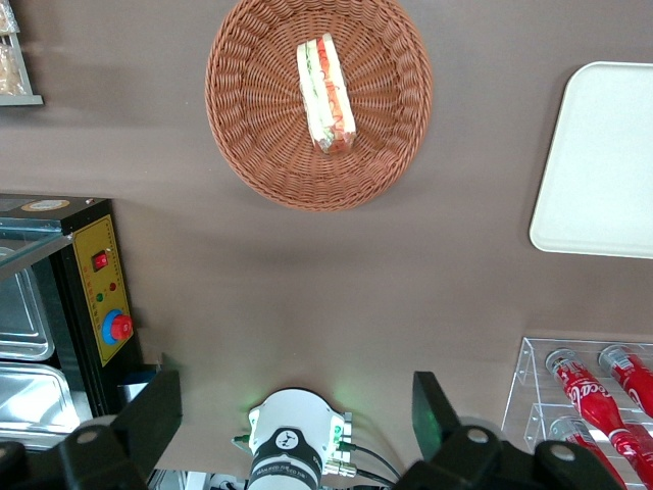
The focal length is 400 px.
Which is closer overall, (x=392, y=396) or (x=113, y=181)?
(x=113, y=181)

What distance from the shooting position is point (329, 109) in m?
0.460

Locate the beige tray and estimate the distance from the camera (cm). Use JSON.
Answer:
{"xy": [602, 153], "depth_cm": 55.4}

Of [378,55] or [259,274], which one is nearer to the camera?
[378,55]

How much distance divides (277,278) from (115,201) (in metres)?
0.291

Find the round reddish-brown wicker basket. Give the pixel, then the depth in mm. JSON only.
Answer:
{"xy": [245, 123], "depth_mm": 567}

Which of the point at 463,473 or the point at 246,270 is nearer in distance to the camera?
the point at 463,473

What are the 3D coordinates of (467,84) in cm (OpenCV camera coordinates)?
(18.8, -22.6, 53.6)

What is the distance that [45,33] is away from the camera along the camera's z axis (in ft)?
1.820

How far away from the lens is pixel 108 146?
2.001 feet

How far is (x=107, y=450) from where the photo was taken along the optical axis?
0.329 ft

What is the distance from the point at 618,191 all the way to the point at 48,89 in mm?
852

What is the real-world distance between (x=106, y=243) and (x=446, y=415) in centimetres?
64.9

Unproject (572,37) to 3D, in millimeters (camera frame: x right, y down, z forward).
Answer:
(312, -273, 505)

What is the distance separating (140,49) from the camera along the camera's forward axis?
21.76 inches

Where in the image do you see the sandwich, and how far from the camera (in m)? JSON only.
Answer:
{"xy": [324, 94], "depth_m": 0.468}

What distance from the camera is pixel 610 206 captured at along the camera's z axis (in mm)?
582

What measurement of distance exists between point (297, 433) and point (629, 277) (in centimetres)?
59.2

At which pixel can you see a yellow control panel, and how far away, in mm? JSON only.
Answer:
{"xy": [103, 296], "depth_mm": 626}

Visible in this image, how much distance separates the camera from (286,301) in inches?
27.27

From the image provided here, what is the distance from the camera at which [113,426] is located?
4.48 inches
